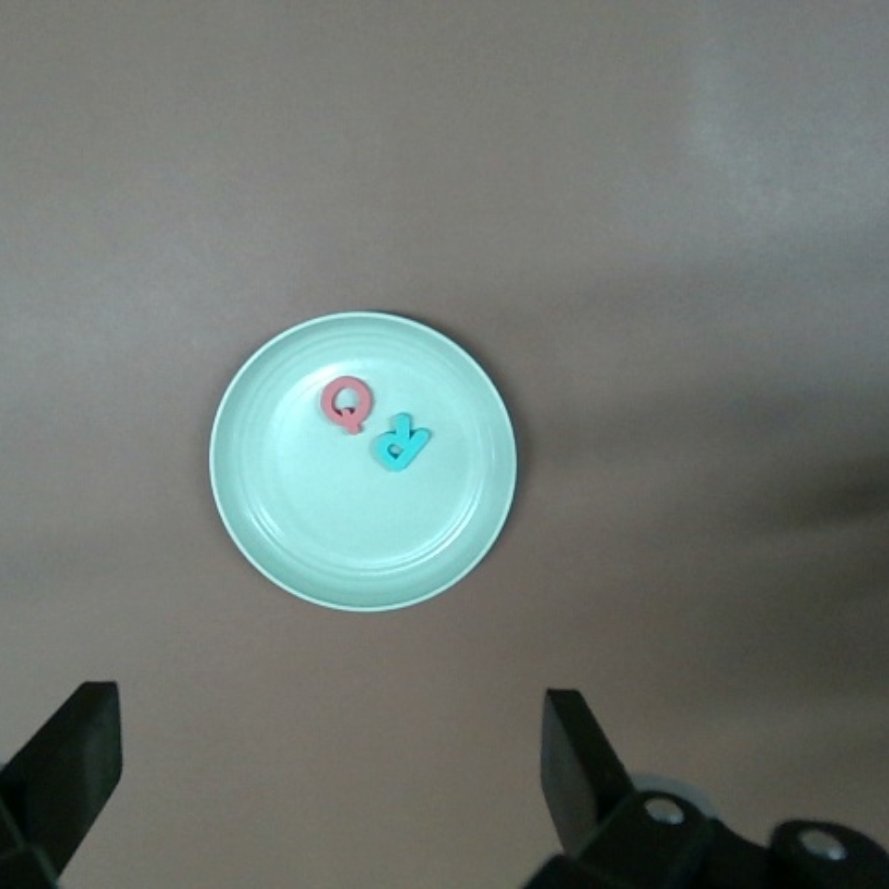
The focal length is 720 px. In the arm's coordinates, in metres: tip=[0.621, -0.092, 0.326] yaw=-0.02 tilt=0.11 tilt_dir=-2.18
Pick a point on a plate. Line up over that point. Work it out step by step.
Plate: at (362, 458)
Spot straight below the gripper: (390, 461)
Gap right in the picture ≈ -0.020 m
Gap up in the picture ≈ 0.002 m
Picture right, in the arm's axes = (cos(yaw), sin(yaw)) = (cos(-0.02), sin(-0.02)) = (1.000, -0.020)
Picture up, in the arm's axes = (-sin(yaw), cos(yaw)) = (0.020, 1.000)
Move = gap right × picture right + gap up × picture up = -0.020 × (1.000, -0.020) + 0.002 × (0.020, 1.000) = (-0.020, 0.002) m
Target = tip + move = (0.621, -0.092) + (-0.020, 0.002) = (0.601, -0.090) m
Length of the move = √((-0.020)² + 0.002²) = 0.02010 m
Lined up before the move (within 0.02 m)? 0.02010 ≥ 0.02, so no
